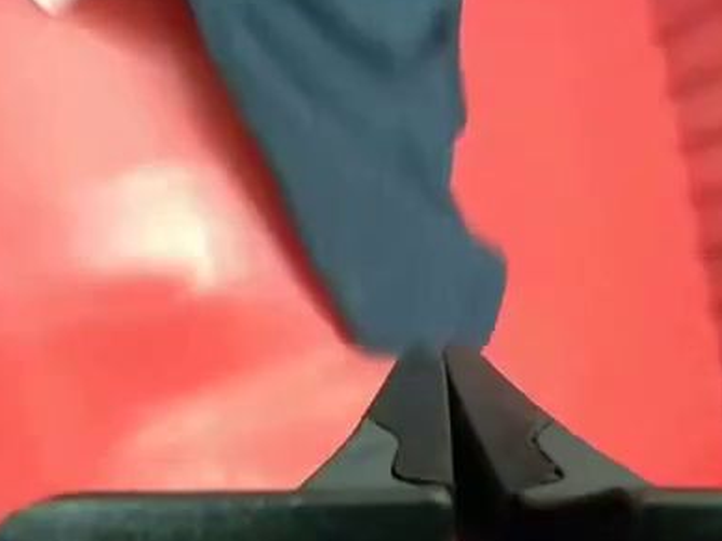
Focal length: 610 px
(1) Determine whether the dark navy cloth at (337, 134) is positioned at a distance of less than 100 millimetres from the camera. Reply YES or NO.
Solution: NO
(2) Determine whether the spot at (702, 238) is positioned at a distance of less than 600 millimetres from the camera. Reply YES or NO.
Solution: YES
(3) Determine whether the spot at (693, 382) is positioned at a distance of less than 200 millimetres from the camera. Reply YES or NO.
Solution: NO
